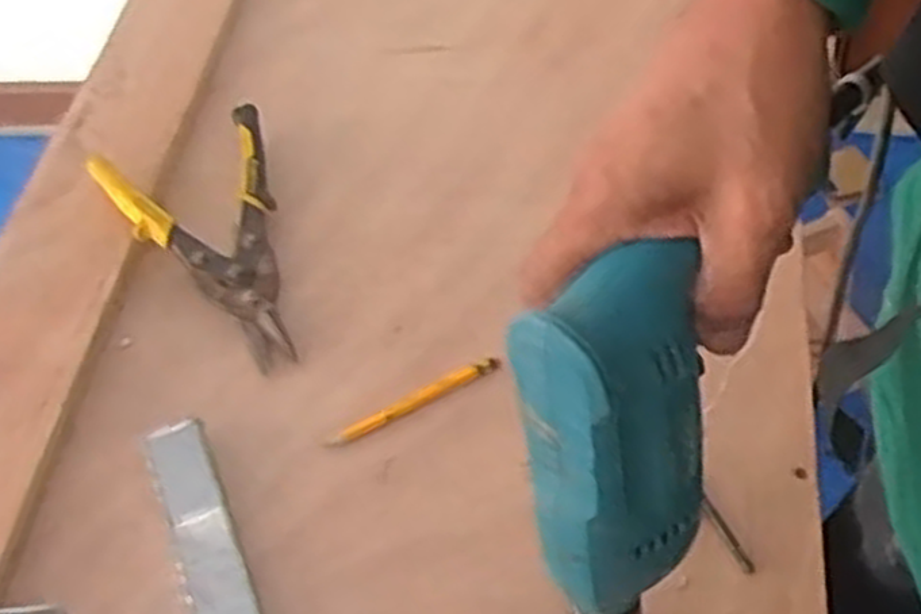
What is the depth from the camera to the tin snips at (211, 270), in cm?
74.6
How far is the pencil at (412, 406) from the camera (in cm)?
67.0
